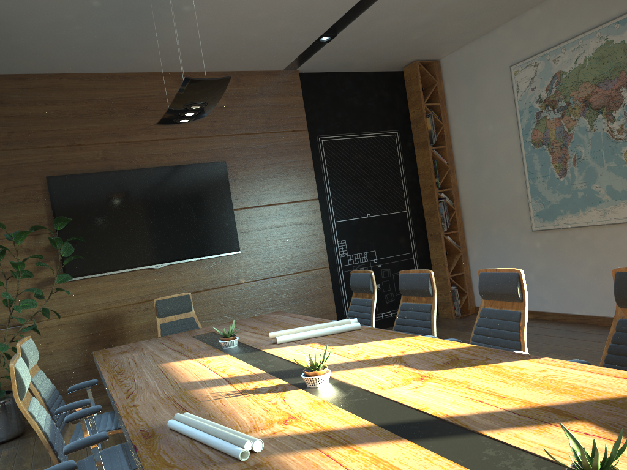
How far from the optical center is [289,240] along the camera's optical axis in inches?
281

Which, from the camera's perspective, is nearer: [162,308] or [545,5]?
[162,308]

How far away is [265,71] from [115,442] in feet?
15.7

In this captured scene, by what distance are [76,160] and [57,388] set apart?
2539mm

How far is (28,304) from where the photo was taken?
533cm

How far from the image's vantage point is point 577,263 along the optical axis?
6.31 meters

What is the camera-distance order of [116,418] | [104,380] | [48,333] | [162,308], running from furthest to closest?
[48,333] → [162,308] → [116,418] → [104,380]

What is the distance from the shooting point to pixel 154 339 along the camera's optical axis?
4.90 m

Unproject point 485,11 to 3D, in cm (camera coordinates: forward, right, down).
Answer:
(616, 195, -282)

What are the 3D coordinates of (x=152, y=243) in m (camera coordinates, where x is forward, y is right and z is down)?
(6.33, -1.88, -0.19)

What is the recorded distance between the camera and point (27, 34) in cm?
493

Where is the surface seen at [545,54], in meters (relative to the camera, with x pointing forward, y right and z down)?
(6.21, 2.66, -2.35)

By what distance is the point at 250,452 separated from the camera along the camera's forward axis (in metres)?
1.91

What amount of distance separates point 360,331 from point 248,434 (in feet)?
5.92

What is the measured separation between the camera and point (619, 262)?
583 cm

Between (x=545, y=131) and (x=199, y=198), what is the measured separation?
419 centimetres

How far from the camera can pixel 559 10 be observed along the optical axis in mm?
5987

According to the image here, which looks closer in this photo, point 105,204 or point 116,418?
point 116,418

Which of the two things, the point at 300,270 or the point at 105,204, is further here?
the point at 300,270

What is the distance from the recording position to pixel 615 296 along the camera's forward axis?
2720 millimetres

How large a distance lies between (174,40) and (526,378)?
4.93 meters

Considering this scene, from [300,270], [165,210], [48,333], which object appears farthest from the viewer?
[300,270]

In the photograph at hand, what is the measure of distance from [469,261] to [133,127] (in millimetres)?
4933
